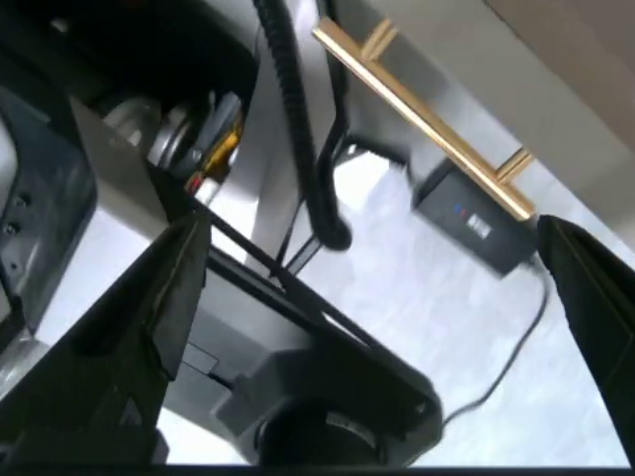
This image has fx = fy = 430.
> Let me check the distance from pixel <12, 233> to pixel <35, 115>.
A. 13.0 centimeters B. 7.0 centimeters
B
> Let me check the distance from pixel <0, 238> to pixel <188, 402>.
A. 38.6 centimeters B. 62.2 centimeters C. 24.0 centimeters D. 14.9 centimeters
D
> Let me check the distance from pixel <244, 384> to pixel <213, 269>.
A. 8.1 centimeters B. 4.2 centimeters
A
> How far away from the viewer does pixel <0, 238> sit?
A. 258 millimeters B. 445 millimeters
A
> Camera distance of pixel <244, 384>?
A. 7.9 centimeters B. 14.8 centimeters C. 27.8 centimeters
C
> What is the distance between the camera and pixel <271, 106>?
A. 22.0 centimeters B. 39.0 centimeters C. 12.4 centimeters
B
